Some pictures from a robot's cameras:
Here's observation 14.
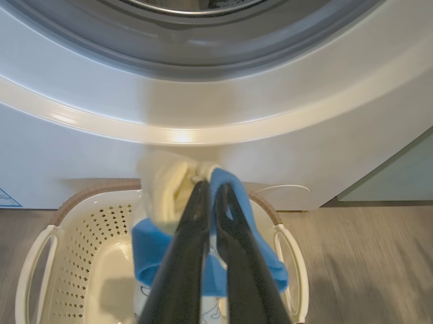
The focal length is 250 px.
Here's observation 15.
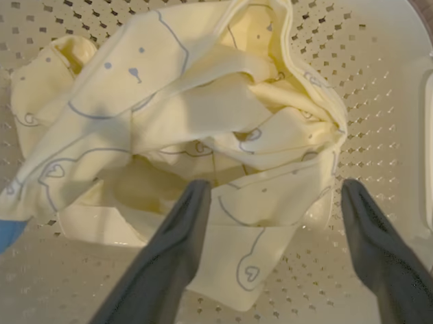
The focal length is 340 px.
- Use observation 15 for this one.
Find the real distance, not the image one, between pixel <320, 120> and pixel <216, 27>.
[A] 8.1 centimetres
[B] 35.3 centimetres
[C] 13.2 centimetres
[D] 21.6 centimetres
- [A]
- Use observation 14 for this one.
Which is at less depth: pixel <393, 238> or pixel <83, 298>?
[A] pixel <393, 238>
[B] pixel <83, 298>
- [B]
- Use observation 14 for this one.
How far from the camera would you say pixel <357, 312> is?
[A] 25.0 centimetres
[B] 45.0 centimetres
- [B]
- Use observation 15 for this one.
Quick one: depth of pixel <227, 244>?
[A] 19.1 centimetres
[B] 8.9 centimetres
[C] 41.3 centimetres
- [A]
